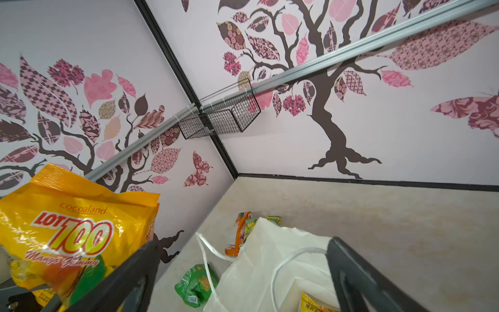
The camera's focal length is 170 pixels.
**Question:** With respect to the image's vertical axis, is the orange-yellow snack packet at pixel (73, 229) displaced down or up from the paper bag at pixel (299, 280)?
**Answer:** up

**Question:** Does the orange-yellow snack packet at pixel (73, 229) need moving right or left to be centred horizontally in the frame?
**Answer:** right

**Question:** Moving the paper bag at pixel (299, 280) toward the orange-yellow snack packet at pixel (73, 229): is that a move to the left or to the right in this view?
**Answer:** left

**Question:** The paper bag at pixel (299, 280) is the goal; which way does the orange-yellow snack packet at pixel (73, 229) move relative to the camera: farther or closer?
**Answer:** farther

